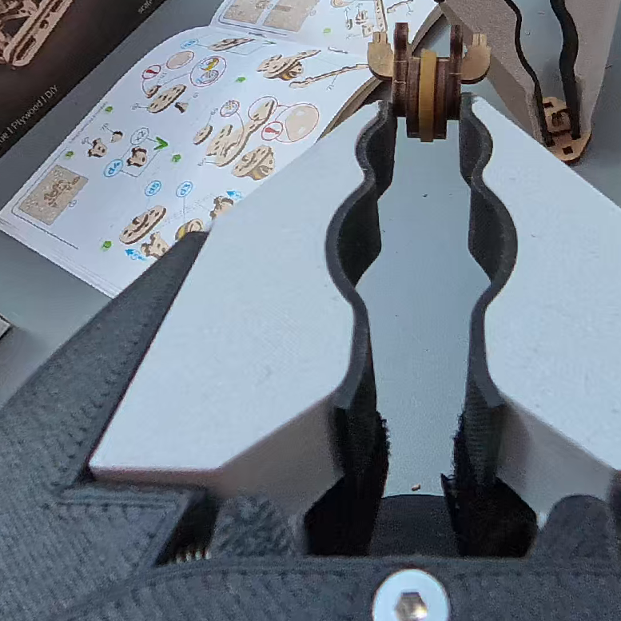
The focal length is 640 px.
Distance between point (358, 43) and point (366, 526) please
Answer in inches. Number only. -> 8.7
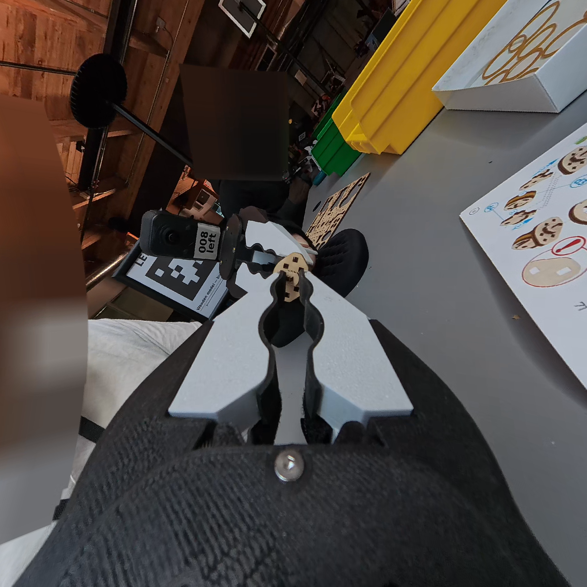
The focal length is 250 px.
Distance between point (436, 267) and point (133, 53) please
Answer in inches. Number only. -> 211.3
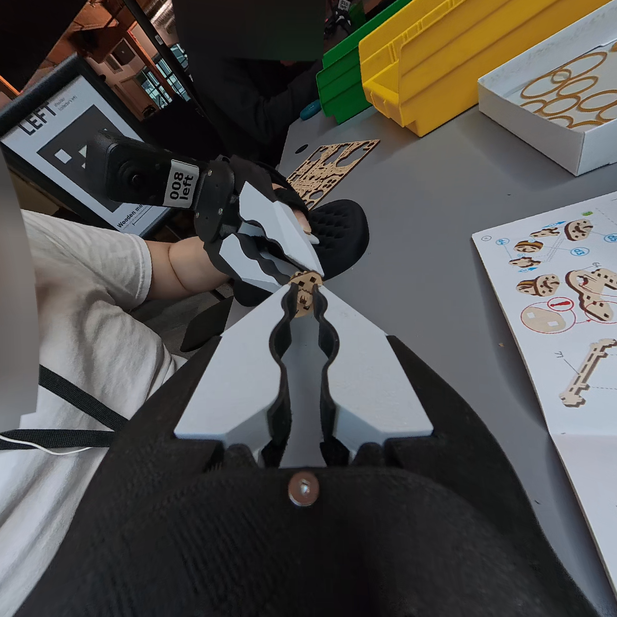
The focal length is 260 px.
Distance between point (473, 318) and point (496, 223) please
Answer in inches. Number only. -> 3.7
